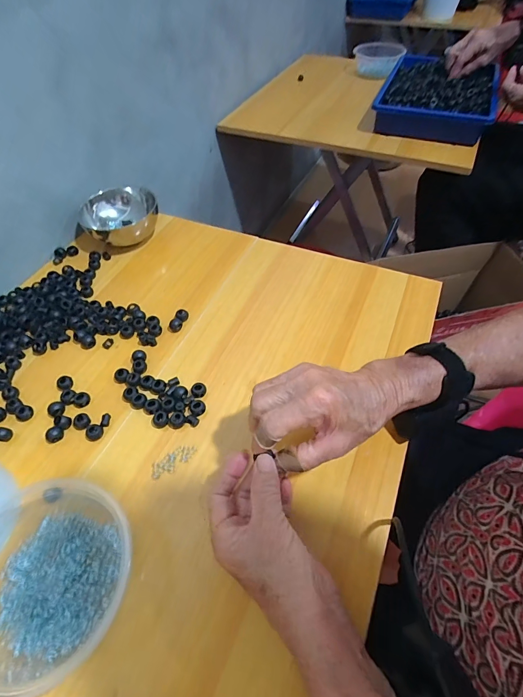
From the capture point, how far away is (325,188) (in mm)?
1522

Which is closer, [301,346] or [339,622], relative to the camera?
[339,622]

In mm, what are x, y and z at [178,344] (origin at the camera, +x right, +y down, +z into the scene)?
(-110, -6, 466)

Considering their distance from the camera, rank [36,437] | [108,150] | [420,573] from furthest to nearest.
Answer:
[108,150], [36,437], [420,573]

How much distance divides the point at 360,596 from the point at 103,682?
0.702 feet

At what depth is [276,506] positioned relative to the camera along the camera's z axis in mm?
268

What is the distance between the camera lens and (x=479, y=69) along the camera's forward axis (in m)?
0.816

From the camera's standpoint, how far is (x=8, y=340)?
1.519ft

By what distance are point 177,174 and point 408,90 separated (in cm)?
56.0

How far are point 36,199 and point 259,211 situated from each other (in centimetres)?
121.8

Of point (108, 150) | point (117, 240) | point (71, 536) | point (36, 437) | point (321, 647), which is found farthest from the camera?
point (108, 150)

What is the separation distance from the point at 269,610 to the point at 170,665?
11.1cm

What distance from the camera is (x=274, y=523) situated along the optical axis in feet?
0.852

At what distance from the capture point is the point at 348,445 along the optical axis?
0.291 m

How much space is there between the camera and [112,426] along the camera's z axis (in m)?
0.399

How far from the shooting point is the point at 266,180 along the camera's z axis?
1.473m

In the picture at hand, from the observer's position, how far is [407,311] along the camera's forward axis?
48.7cm

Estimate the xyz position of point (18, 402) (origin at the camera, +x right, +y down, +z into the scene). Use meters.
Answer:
(-0.285, 0.063, 0.412)

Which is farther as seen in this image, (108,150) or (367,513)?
(108,150)

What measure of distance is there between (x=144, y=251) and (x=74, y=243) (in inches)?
5.10

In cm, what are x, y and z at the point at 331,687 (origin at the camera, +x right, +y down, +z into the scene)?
(4.2, 20.6, 21.3)

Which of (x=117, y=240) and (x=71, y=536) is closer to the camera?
(x=71, y=536)

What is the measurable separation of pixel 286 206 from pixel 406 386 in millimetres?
1480
